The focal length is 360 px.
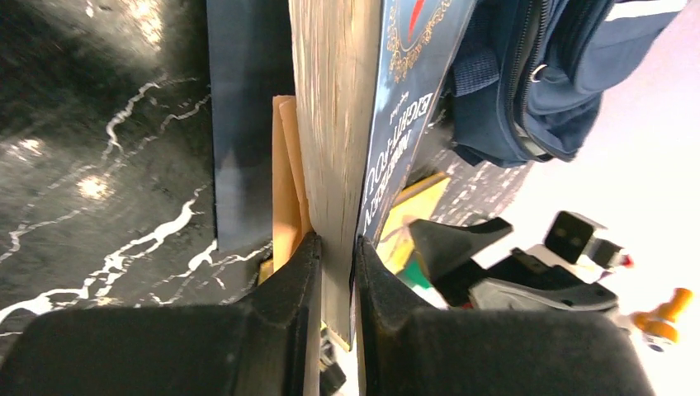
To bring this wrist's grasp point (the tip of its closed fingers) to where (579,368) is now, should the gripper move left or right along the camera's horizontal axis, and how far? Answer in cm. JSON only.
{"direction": "right", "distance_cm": 2.3}

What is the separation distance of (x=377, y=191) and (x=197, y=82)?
0.254 feet

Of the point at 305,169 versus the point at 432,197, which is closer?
the point at 305,169

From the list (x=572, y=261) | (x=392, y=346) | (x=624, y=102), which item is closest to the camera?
(x=392, y=346)

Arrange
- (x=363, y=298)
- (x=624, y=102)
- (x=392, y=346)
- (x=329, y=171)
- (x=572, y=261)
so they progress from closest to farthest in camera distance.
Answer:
1. (x=392, y=346)
2. (x=363, y=298)
3. (x=329, y=171)
4. (x=572, y=261)
5. (x=624, y=102)

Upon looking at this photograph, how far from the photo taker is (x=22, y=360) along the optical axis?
0.031 m

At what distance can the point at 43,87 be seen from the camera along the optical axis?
0.311ft

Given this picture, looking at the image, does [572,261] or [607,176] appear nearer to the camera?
[572,261]

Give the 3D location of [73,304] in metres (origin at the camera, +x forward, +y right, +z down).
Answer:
(0.145, -0.111, 0.042)

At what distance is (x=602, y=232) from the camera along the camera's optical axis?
1.025ft

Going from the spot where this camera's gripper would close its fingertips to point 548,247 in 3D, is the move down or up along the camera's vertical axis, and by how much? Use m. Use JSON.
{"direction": "down", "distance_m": 0.028}

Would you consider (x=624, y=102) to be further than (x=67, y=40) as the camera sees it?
Yes

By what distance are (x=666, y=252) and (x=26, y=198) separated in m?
0.976

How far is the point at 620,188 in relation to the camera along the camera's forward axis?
0.700 meters

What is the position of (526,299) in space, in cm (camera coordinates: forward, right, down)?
(24.8, 12.8, 6.9)

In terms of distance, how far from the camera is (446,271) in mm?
344

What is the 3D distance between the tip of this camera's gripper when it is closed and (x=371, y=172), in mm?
40

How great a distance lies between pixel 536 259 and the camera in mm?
338

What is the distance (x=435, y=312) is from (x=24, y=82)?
0.380ft

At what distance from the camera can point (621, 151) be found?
2.120 feet

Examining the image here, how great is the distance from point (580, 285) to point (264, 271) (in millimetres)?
245

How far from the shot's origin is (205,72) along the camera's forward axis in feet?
0.408

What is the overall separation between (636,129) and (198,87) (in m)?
0.733

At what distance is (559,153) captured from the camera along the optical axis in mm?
277

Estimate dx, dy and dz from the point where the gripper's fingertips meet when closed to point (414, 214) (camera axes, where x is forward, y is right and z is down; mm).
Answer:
(197, 71, -6)

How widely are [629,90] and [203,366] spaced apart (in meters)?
0.744

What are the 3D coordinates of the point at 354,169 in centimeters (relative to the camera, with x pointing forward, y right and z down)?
(11.6, 0.4, -1.0)
